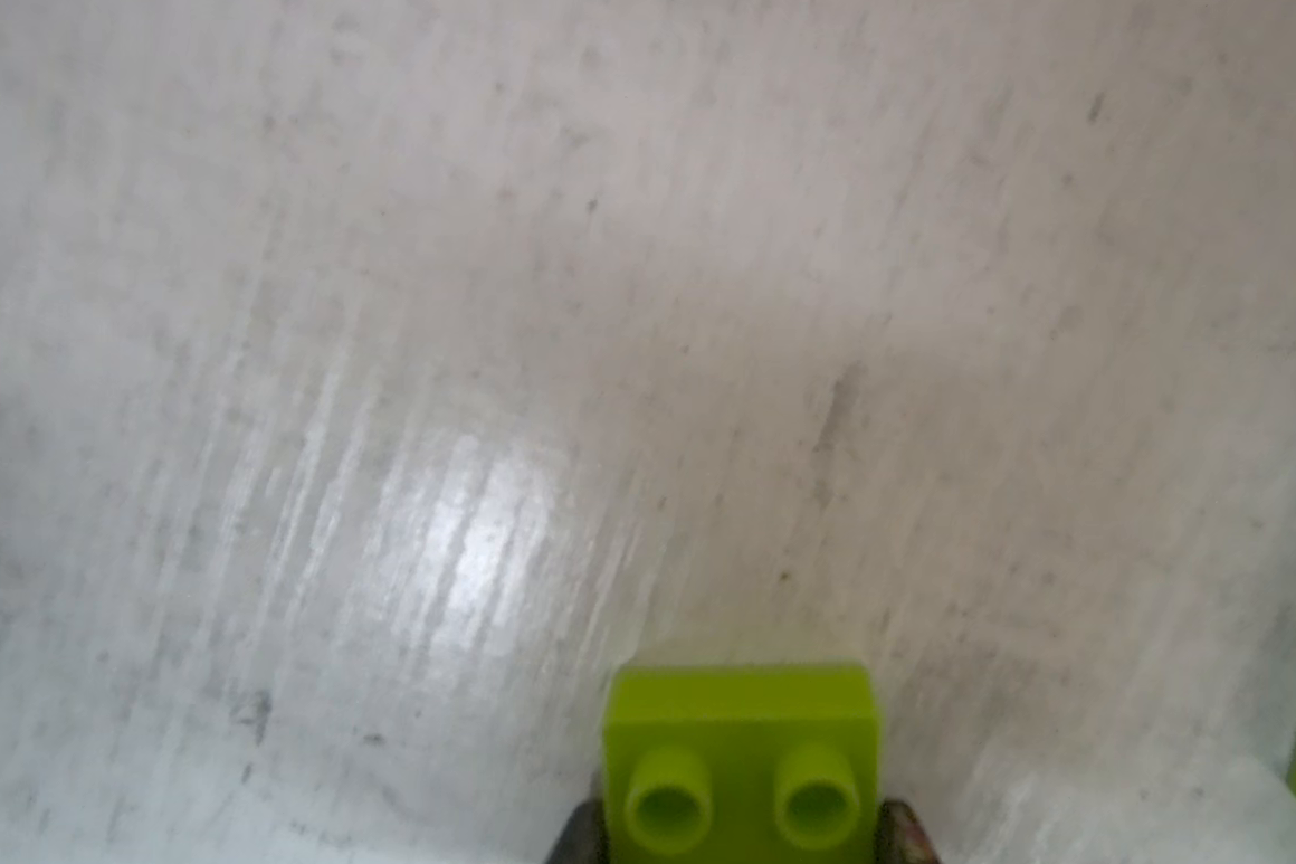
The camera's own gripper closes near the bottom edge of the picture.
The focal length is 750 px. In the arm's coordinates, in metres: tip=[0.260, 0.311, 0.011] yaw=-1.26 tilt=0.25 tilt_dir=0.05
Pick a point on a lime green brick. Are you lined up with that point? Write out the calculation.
Lime green brick: pixel (742, 736)
Going straight down, the gripper lands at: (750, 854)
Gap right in the image ≈ -0.001 m
Gap up in the image ≈ 0.019 m
Image right, in the arm's axes = (cos(yaw), sin(yaw)) = (cos(-1.26), sin(-1.26)) = (0.306, -0.952)
Image up, in the arm's axes = (-sin(yaw), cos(yaw)) = (0.952, 0.306)
Move = gap right × image right + gap up × image up = -0.001 × (0.306, -0.952) + 0.019 × (0.952, 0.306) = (0.018, 0.007) m
Goal = tip + move = (0.260, 0.311) + (0.018, 0.007) = (0.278, 0.318) m
Length of the move = √(0.018² + 0.007²) = 0.019 m
Lined up (within 0.02 m)? 0.019 < 0.02, so yes
